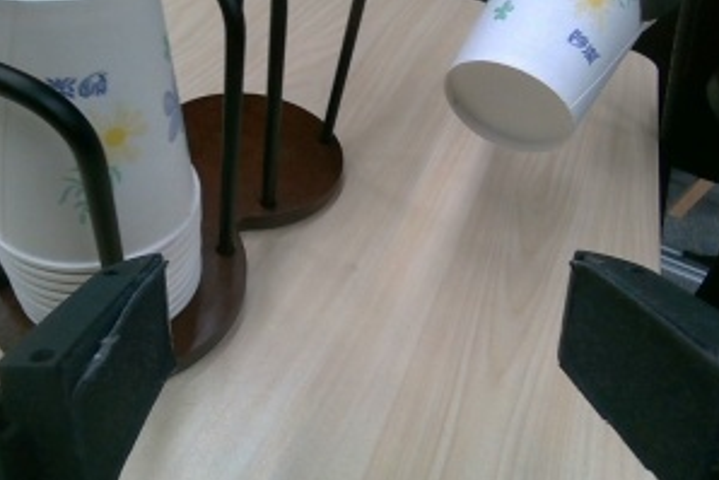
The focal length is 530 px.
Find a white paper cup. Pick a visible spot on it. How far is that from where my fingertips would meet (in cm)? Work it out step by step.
Where the fingertips would meet: pixel (361, 283), depth: about 11.4 cm
White paper cup: pixel (558, 25), depth: about 18.3 cm
Ahead = object depth - fingertip depth = 18.3 - 11.4 = 6.9 cm
Right of the fingertips: about 7.6 cm
Down from the fingertips: about -8.6 cm
Total distance = sqrt(ahead^2 + right^2 + down^2) = sqrt(6.9^2 + 7.6^2 + (-8.6)^2) = 13.4 cm
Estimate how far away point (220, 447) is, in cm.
18.9
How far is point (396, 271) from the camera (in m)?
0.258
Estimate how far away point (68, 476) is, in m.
0.066
